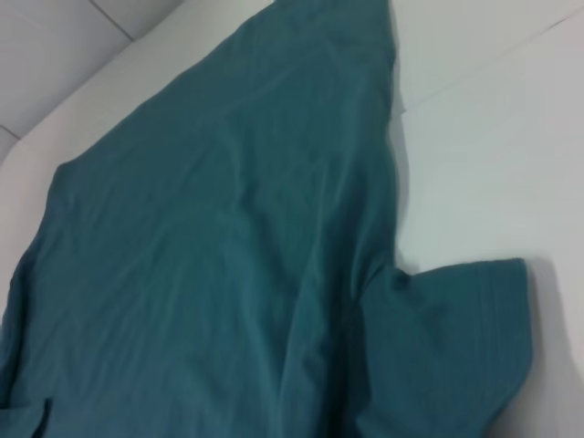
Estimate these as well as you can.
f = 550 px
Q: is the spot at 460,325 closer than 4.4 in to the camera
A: no
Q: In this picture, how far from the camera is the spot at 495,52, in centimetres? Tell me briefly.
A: Seen from the camera, the spot at 495,52 lies at a depth of 34.6 cm.
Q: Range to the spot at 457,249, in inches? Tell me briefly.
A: The camera sees the spot at 457,249 at a depth of 11.2 in.
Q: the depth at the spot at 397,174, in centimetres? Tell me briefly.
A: Seen from the camera, the spot at 397,174 lies at a depth of 33.8 cm.
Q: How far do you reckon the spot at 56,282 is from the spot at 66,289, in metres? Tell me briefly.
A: Between the spot at 56,282 and the spot at 66,289, the distance is 0.035 m.
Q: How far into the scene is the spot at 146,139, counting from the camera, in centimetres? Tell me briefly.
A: The distance from the camera to the spot at 146,139 is 65.1 cm.
